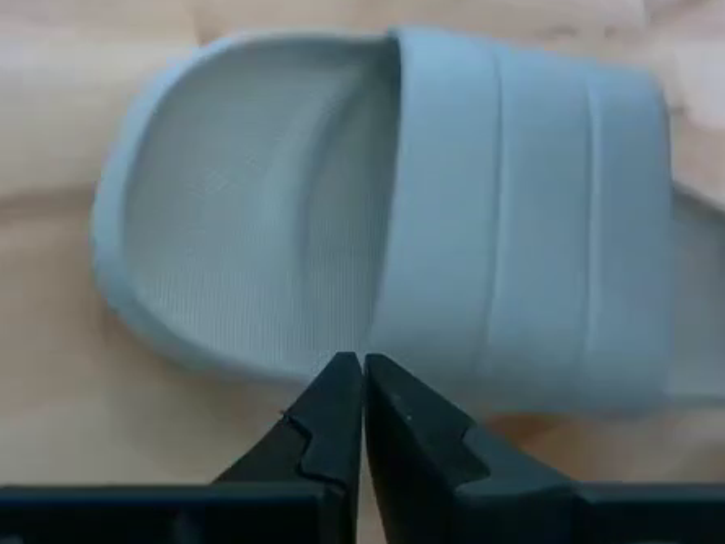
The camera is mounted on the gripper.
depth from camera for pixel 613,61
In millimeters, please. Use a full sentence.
Pixel 613,61 sits 236 mm from the camera.
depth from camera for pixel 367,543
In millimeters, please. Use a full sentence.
Pixel 367,543 sits 152 mm from the camera.
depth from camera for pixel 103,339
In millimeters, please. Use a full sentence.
Pixel 103,339 sits 124 mm from the camera.
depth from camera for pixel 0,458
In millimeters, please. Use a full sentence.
Pixel 0,458 sits 110 mm from the camera.
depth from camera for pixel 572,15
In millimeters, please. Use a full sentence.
Pixel 572,15 sits 226 mm from the camera.
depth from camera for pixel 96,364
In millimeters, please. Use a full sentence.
Pixel 96,364 sits 122 mm from the camera.
